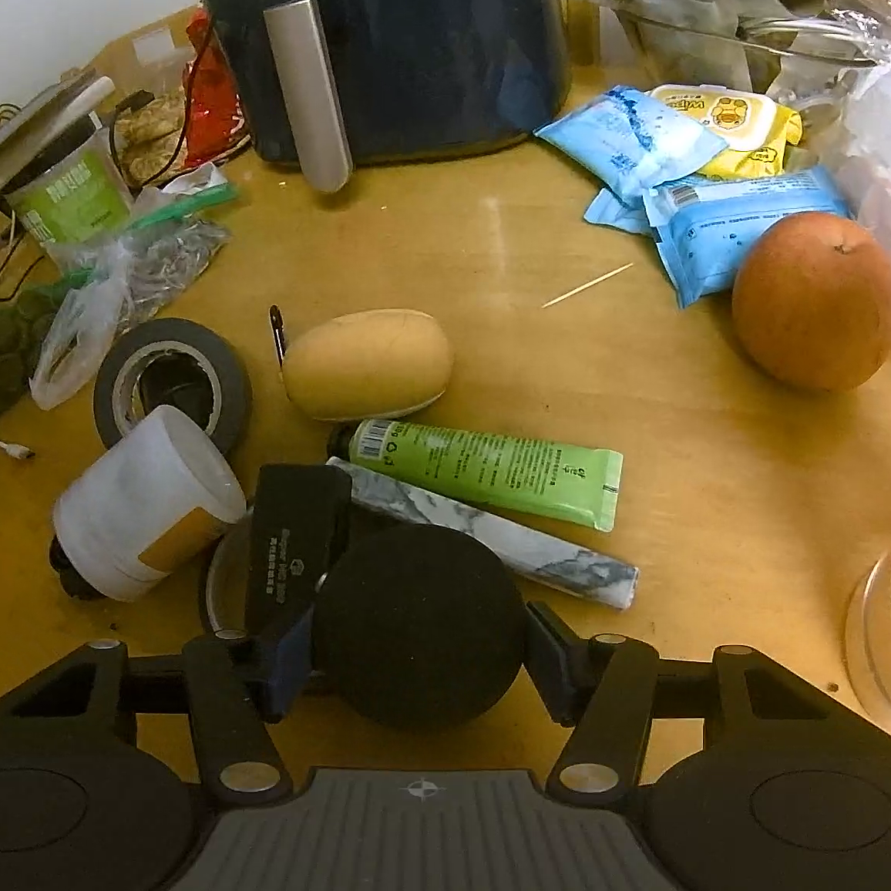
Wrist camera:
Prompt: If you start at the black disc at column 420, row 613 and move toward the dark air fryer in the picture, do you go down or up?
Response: Up

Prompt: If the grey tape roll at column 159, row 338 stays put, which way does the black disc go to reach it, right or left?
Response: Left

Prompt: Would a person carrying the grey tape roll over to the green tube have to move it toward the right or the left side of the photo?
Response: Right

